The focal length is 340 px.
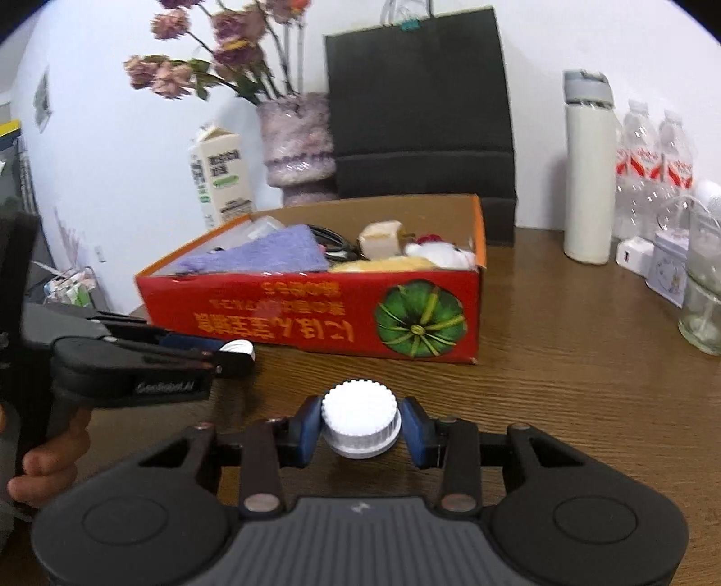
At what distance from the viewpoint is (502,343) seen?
0.234 meters

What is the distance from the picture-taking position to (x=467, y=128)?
347 millimetres

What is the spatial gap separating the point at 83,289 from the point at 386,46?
5.298 ft

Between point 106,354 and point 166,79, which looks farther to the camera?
point 166,79

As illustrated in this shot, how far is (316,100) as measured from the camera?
42.0 cm

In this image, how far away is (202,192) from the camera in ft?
1.505

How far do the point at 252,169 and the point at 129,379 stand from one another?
64.0cm

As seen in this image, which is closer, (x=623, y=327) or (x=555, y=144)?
(x=623, y=327)

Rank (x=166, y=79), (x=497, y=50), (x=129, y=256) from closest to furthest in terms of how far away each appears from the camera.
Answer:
(x=497, y=50) → (x=166, y=79) → (x=129, y=256)

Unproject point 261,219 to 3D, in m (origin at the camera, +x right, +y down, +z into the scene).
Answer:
(-0.133, -0.138, 0.415)

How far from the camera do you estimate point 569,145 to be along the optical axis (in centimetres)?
28.7

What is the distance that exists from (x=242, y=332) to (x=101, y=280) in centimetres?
157.0

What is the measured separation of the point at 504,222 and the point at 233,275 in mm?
329

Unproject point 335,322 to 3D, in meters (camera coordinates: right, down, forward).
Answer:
(-0.018, 0.000, 0.227)

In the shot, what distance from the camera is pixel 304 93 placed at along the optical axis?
0.404 m

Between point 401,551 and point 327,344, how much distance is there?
0.663 ft

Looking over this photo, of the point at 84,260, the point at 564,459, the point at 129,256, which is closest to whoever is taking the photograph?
the point at 564,459

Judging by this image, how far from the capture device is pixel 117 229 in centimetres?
98.4

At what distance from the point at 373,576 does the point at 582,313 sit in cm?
28.9

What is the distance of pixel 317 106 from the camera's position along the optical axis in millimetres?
425

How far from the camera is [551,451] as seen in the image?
73 mm

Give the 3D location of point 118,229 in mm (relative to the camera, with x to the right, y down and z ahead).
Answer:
(-923, -356, 984)

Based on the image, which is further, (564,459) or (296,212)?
(296,212)
